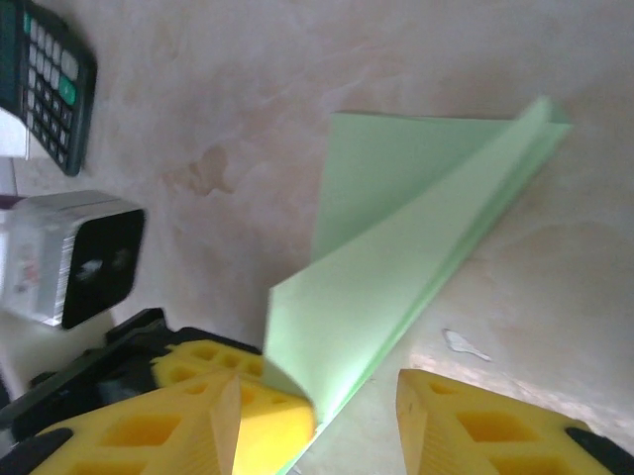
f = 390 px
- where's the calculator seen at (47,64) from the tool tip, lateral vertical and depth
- 232mm to the left, then 65mm up, then 298mm forward
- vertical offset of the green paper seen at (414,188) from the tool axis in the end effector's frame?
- 30mm up
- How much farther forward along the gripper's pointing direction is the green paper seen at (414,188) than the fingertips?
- approx. 63mm
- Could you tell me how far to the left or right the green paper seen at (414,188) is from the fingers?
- 34mm to the right
